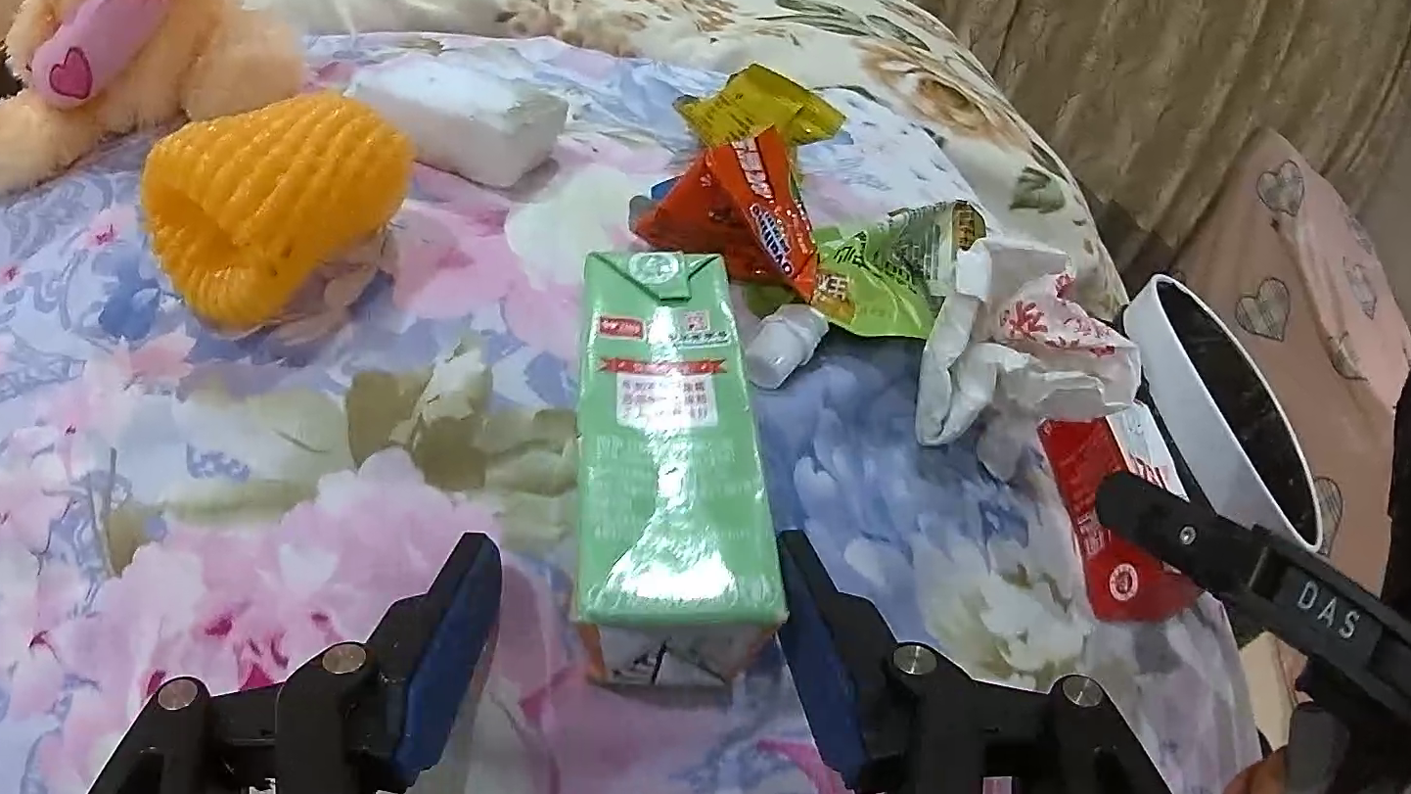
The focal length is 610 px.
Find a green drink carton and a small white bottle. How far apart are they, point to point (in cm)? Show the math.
Green drink carton: pixel (672, 447), depth ≈ 10.5 cm
Small white bottle: pixel (785, 345), depth ≈ 17.4 cm
Offset in the image plane ≈ 4.5 cm
Depth offset = 17.4 - 10.5 = 6.9 cm
Total distance = √(offset in the image plane² + depth offset²) = √(4.5² + 6.9²) = 8.2 cm
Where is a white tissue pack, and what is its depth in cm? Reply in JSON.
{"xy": [462, 115], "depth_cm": 20.3}
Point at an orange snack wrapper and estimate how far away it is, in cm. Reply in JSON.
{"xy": [741, 212], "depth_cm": 18.1}
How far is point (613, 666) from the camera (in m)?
0.103
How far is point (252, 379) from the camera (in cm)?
14.3
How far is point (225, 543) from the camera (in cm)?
11.4
